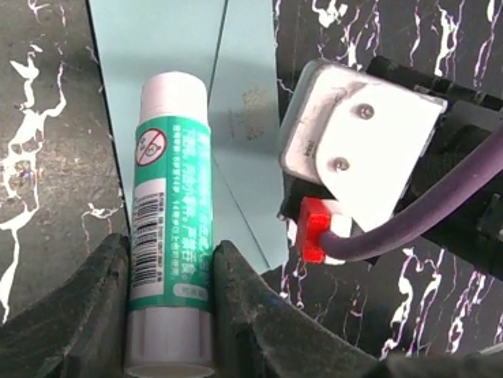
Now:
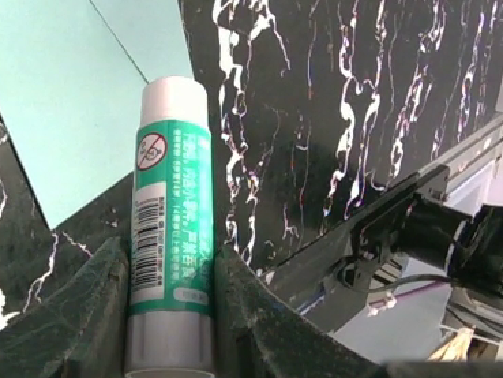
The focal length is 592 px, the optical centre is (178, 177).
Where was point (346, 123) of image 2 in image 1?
[404, 297]
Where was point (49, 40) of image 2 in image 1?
hidden
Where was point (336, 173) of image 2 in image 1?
[388, 342]
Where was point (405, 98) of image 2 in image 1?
[468, 281]
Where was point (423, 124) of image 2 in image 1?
[486, 307]
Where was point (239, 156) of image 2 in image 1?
hidden
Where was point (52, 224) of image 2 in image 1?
hidden
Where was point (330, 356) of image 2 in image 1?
on the gripper
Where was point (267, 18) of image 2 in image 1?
hidden
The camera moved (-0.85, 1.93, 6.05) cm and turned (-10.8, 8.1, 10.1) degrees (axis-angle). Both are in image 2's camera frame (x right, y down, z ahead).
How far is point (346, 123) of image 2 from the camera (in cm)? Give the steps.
Same point in image 1: (404, 297)
Lens distortion: small
With the camera's turn undone = (404, 297) rotated by (10.8, -8.1, -10.1) degrees = (317, 150)
Disparity in x = 317 - 346 = -29 px
Pixels from centre = 317 - 178 = 139 px
Depth = (focal length × move right - pixels from centre × move ahead) / disparity = (592 × (-0.85) - 139 × 6.05) / (-29) = (-503.2 - 840.95) / (-29) = -1344.15 / (-29) = 46.4 cm
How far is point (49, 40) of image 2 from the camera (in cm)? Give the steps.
Same point in image 1: hidden, so can't triangulate
Depth ≈ 25.3 cm
